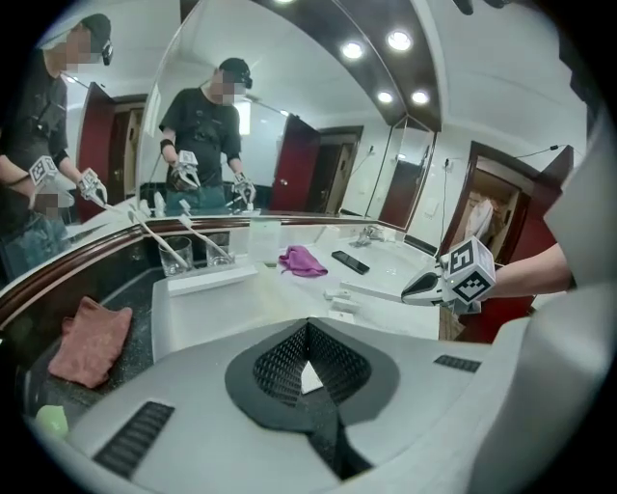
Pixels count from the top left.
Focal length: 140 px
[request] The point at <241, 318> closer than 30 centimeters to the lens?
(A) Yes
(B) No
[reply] (A) Yes
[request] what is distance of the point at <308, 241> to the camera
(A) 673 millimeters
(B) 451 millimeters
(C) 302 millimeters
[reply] (A) 673 millimeters
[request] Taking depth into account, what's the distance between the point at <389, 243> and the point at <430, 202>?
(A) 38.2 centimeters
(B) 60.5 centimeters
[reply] (B) 60.5 centimeters
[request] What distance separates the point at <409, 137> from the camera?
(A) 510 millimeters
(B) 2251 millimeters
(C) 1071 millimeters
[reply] (C) 1071 millimeters
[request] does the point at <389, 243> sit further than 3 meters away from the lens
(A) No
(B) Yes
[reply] (A) No
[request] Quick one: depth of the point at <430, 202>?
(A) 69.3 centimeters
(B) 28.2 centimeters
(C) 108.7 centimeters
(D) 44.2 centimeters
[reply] (C) 108.7 centimeters
